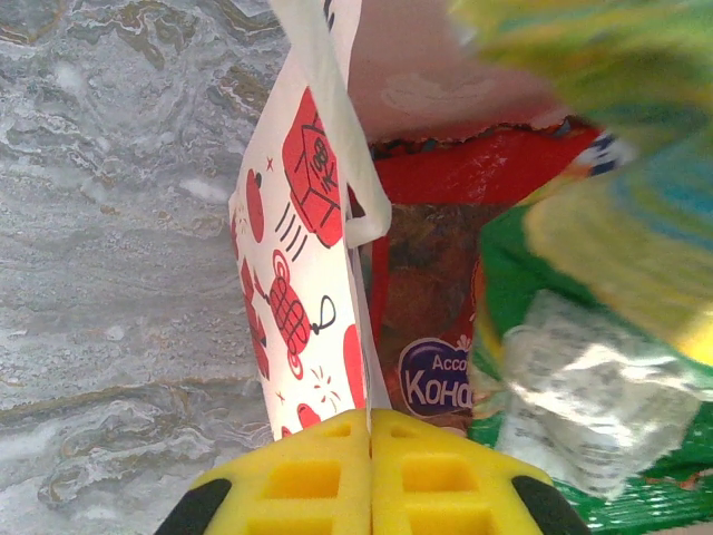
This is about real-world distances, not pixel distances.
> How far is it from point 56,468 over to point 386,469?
0.301 metres
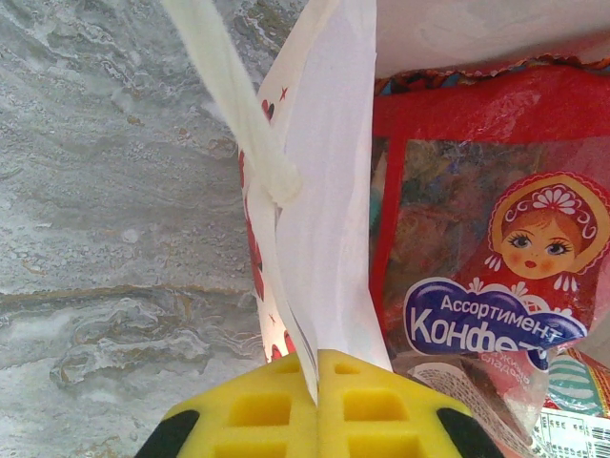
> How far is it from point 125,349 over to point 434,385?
0.212 metres
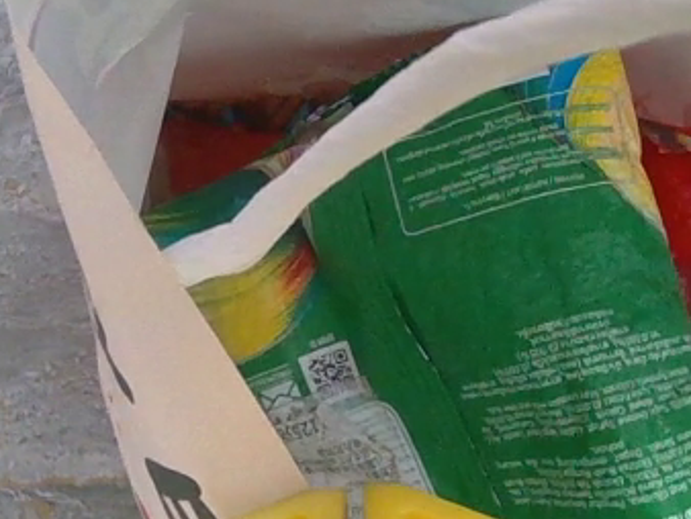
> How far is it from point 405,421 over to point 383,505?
0.089 metres
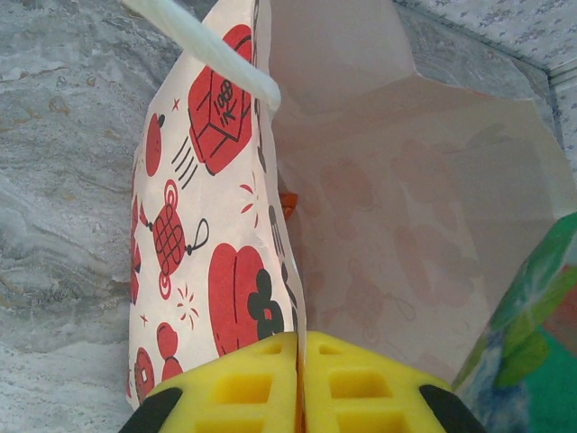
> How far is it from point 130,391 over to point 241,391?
0.247 metres
